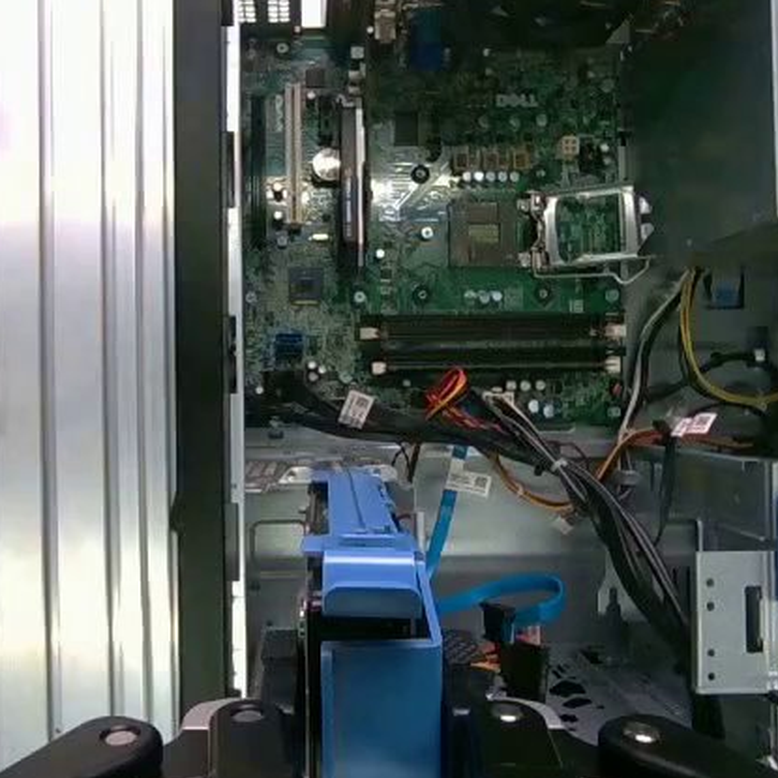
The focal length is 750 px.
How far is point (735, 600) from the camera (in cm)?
31.3
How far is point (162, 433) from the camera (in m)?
0.47
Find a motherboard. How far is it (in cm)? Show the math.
Position in the image: (439, 210)
Edges: (427, 385), (445, 58)
Span in pixels = sqrt((445 - 427)^2 + (385 - 58)^2) = 327 px
Physical span ≈ 20.4 cm
Depth = focal length * physical span / span in pixels = 750 * 20.4 / 327 = 46.8 cm
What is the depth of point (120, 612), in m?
0.47
